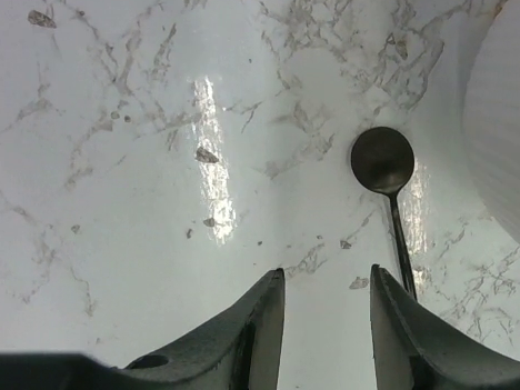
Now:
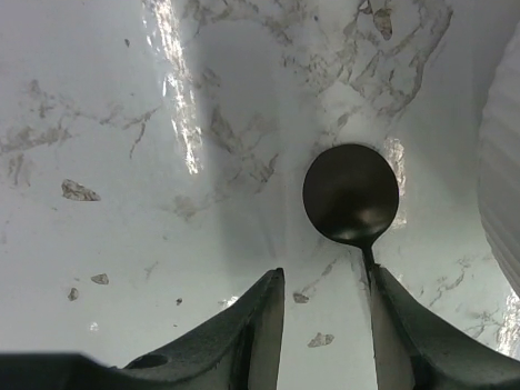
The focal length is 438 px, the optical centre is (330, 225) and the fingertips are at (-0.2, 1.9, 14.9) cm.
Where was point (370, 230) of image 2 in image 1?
[396, 187]
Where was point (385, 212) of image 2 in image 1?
[405, 175]
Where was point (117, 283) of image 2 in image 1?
[219, 226]
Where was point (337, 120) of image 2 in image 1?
[373, 111]
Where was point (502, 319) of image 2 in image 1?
[497, 272]
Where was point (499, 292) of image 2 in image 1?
[492, 248]
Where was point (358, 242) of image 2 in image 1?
[388, 194]
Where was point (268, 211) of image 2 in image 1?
[326, 174]
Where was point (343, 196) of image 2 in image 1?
[377, 163]
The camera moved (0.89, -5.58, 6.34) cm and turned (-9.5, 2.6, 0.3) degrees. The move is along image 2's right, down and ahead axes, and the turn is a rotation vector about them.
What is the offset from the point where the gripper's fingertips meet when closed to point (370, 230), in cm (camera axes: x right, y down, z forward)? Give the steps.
Same point in image 1: (396, 187)
Lens distortion: small
Corrected for the turn = (396, 187) rotated by (9.5, -2.6, -0.3) degrees = (377, 112)
Shift in y = 112 − 230 = -118 px
Pixels from centre = 112 − 225 = -113 px
Depth = (focal length × move down − pixels from centre × move ahead) ÷ shift = (438 × (-5.58) − (-113) × 6.34) ÷ (-118) = (-2444.04 − (-716.42)) ÷ (-118) = -1727.62 ÷ (-118) = 14.6 cm
Right of the camera = (x − centre x) × depth ÷ focal length = (370 − 330) × 14.6 ÷ 438 = 1.3 cm
Down from the camera = (y − centre y) × depth ÷ focal length = (230 − 225) × 14.6 ÷ 438 = 0.2 cm
Offset = (right, down, depth) − fingertips = (1.3, 0.2, 14.6) − (-0.2, 1.9, 14.9) = (1.5, -1.7, -0.3) cm
Between the fingers? maybe
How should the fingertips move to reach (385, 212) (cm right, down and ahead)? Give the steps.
Same point in image 1: (405, 175)
Lens distortion: small
Corrected for the turn = (405, 175) rotated by (9.5, -2.6, -0.3) degrees = (386, 100)
Shift in y = 100 − 212 = -112 px
Pixels from centre = 100 − 225 = -125 px
Depth = (focal length × move down − pixels from centre × move ahead) ÷ shift = (438 × (-5.58) − (-125) × 6.34) ÷ (-112) = (-2444.04 − (-792.5)) ÷ (-112) = -1651.54 ÷ (-112) = 14.7 cm
Right of the camera = (x − centre x) × depth ÷ focal length = (385 − 330) × 14.7 ÷ 438 = 1.8 cm
Down from the camera = (y − centre y) × depth ÷ focal length = (212 − 225) × 14.7 ÷ 438 = -0.4 cm
Offset = (right, down, depth) − fingertips = (1.8, -0.4, 14.7) − (-0.2, 1.9, 14.9) = (2.0, -2.3, -0.2) cm
Between the fingers? no
